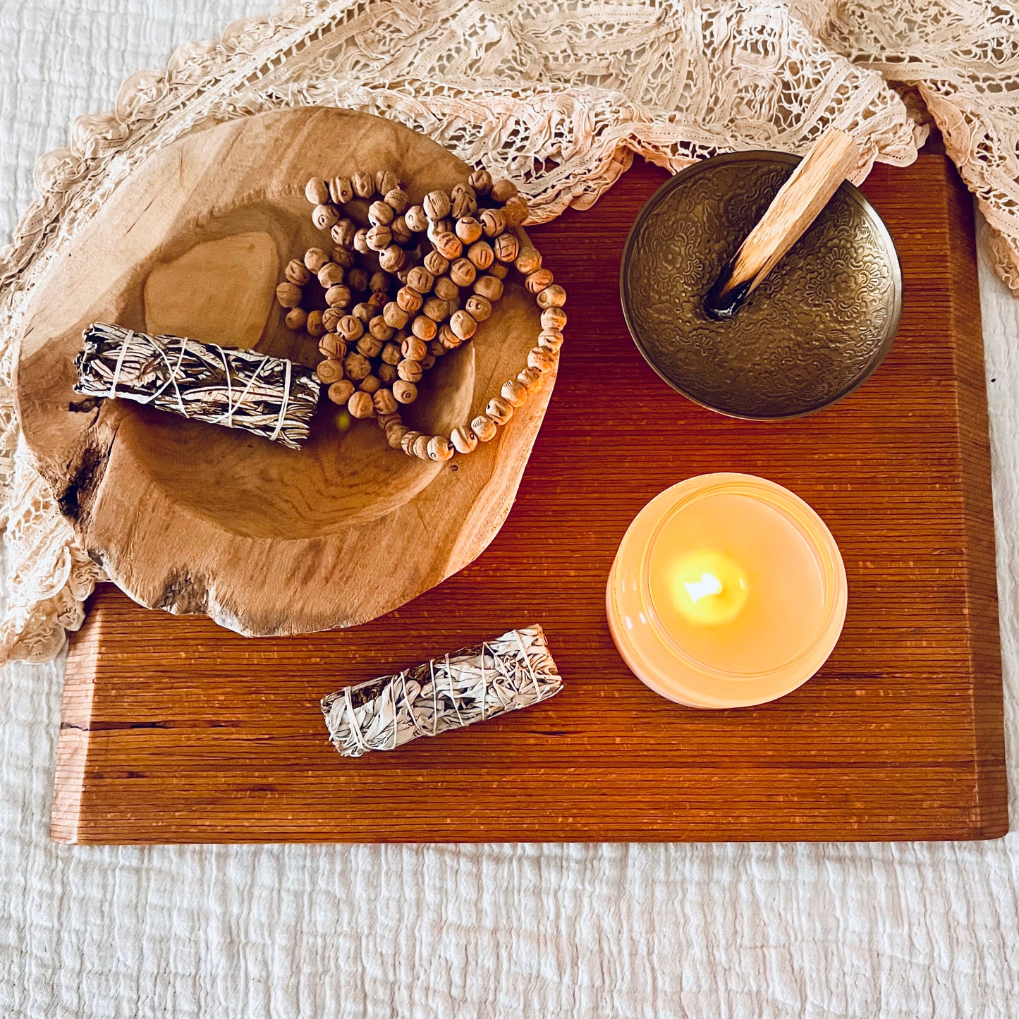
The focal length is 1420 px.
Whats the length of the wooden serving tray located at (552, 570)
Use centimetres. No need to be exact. 43 centimetres
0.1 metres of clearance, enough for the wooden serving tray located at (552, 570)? nope
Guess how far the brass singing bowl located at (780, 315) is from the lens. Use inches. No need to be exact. 24 inches
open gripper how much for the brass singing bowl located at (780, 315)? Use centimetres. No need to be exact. 11 centimetres
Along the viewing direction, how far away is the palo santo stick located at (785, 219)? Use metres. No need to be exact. 0.55 metres
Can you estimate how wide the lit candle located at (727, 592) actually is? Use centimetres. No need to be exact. 9 centimetres
